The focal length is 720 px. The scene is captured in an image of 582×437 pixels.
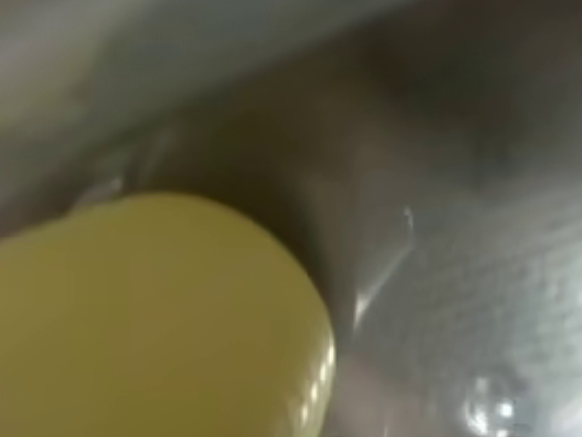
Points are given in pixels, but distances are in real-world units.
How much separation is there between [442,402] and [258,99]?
0.068 m

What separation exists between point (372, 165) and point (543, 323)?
1.69 inches

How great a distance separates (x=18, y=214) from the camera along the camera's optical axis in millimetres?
149

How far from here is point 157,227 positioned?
0.130m

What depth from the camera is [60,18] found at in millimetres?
130

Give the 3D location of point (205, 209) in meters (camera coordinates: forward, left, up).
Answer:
(0.134, 0.015, 0.002)

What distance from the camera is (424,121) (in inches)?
4.64

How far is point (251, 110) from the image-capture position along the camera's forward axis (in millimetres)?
126

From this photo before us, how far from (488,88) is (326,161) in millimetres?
31

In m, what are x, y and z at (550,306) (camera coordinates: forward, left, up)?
(0.124, -0.047, -0.016)

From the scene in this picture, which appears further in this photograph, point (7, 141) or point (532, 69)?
point (7, 141)

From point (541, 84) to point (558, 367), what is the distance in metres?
0.054

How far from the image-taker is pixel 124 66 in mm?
130

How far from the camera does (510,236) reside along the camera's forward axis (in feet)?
0.397

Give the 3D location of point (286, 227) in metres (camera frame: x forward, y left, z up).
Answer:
(0.133, 0.000, -0.002)

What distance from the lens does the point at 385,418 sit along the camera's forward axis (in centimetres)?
14.3

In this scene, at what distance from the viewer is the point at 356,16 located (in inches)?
4.51

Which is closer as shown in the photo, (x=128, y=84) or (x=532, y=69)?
(x=532, y=69)

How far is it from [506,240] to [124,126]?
0.233 feet

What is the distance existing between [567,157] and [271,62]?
52 mm

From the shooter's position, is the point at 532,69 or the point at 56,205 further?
the point at 56,205
